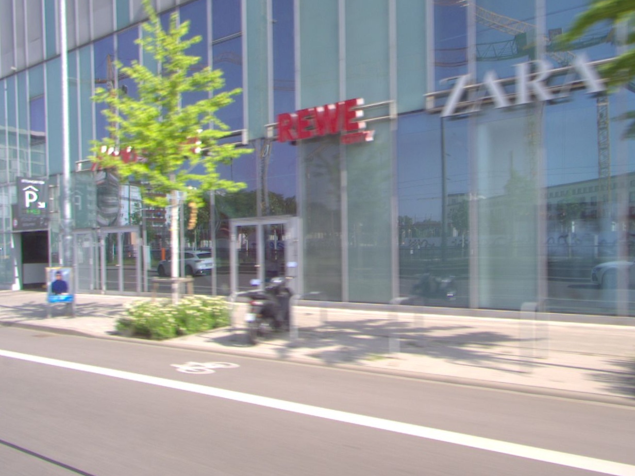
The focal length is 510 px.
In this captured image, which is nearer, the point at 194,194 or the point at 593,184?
the point at 593,184

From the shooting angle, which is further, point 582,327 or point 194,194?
point 194,194

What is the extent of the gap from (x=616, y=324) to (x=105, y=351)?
9.34 m

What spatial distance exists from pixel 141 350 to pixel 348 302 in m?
5.21

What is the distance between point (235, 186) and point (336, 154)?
3.01 m

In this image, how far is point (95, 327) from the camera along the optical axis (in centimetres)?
1188

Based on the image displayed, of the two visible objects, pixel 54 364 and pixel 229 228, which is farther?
pixel 229 228

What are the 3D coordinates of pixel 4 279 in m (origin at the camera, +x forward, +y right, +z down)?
(25.20, -14.21, 1.89)

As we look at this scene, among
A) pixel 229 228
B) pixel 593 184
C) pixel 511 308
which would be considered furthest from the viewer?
pixel 229 228

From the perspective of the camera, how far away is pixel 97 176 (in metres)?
20.3

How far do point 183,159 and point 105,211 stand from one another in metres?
10.0

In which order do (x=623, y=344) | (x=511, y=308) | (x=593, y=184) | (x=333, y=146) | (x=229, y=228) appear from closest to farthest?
(x=623, y=344), (x=593, y=184), (x=511, y=308), (x=333, y=146), (x=229, y=228)

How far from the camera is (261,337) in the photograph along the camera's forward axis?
9166 millimetres

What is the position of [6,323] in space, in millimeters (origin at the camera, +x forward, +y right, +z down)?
(13790, -7744, 2106)

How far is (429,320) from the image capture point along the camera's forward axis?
417 inches

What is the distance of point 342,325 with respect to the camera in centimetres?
1065

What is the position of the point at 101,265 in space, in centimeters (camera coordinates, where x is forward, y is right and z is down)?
(2013, -799, 101)

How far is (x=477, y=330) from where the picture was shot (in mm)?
9236

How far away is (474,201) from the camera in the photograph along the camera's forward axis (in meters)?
10.9

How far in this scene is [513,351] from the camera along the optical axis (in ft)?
24.8

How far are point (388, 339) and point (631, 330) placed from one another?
4411 mm

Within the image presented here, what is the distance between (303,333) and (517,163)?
244 inches

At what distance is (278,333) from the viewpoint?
10.3m
